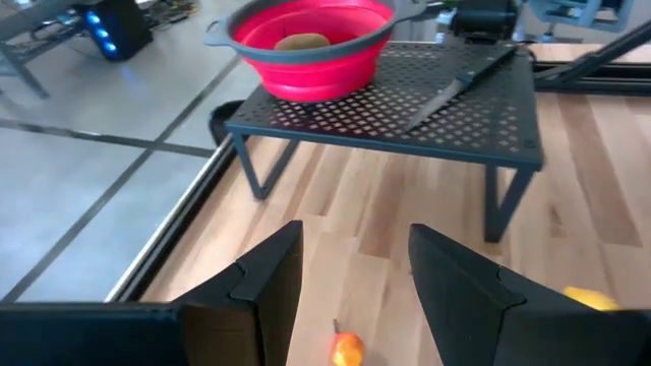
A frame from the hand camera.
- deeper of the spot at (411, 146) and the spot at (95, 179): The spot at (95, 179).
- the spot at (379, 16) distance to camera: 15 inches.
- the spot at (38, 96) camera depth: 108 inches.
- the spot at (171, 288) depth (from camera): 15 inches.
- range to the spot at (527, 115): 13 inches.
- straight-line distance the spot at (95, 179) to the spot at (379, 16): 82 inches.
